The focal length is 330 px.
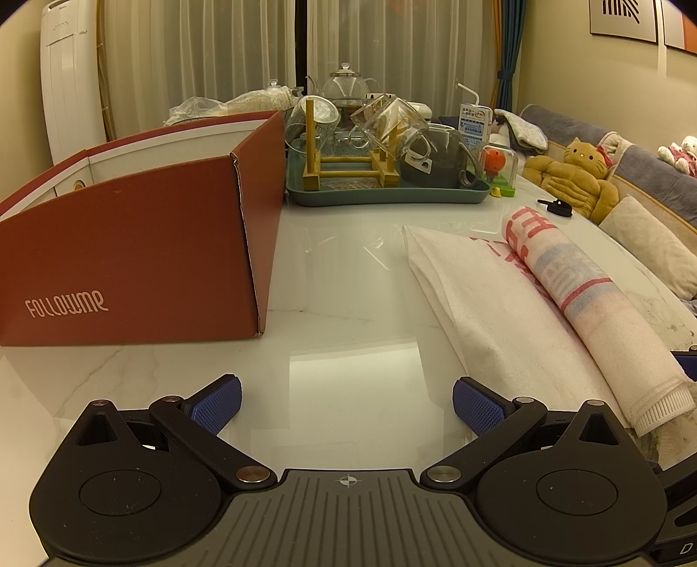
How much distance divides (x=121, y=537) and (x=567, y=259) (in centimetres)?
26.8

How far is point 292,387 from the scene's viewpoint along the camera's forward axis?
0.16m

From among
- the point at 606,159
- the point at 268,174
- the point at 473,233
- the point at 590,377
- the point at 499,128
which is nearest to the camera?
the point at 590,377

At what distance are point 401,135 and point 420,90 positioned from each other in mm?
1498

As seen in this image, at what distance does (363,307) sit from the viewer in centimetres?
20.9

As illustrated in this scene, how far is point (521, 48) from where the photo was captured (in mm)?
1338

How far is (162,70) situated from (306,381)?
1828mm

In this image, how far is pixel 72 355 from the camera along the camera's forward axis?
0.529 feet

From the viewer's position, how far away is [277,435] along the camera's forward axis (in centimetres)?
13.6

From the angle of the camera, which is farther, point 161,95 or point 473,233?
point 161,95

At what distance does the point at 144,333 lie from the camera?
16.9 centimetres

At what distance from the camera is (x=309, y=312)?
203mm

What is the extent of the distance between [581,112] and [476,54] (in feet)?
2.13

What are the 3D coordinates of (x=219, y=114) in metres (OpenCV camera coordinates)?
(-0.213, -0.309, 0.443)

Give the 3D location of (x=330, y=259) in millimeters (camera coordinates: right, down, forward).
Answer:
(-14, -33, 252)

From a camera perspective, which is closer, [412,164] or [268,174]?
[268,174]

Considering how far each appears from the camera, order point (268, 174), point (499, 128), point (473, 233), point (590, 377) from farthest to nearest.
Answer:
1. point (499, 128)
2. point (473, 233)
3. point (268, 174)
4. point (590, 377)

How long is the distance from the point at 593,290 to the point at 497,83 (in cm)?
190.7

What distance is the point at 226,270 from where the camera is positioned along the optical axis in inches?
5.99

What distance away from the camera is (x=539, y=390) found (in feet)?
0.48

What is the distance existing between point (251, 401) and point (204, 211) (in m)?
0.09

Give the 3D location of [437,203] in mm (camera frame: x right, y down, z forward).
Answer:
(102, -113, 355)

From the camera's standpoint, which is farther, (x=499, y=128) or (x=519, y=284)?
(x=499, y=128)
